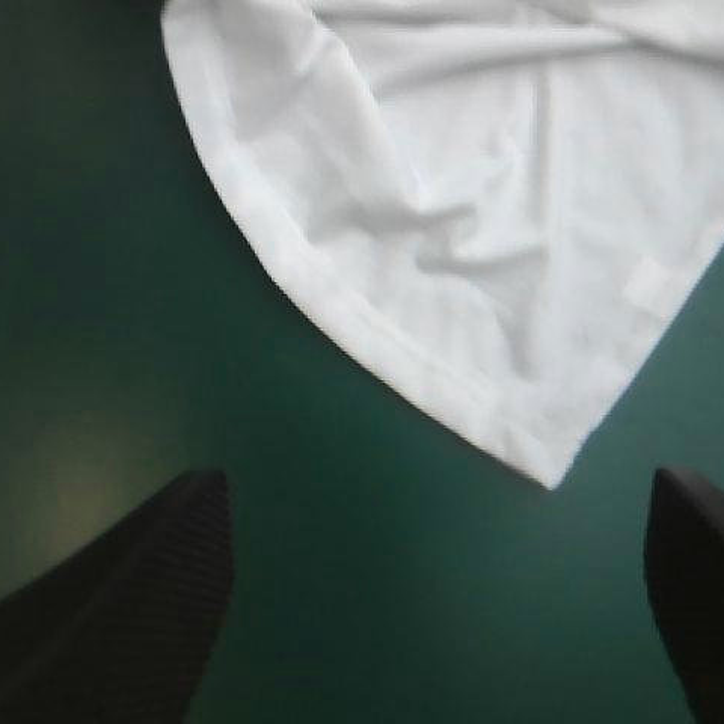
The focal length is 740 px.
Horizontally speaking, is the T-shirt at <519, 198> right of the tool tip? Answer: yep
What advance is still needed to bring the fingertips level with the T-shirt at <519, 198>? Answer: 8 in along the approach axis.
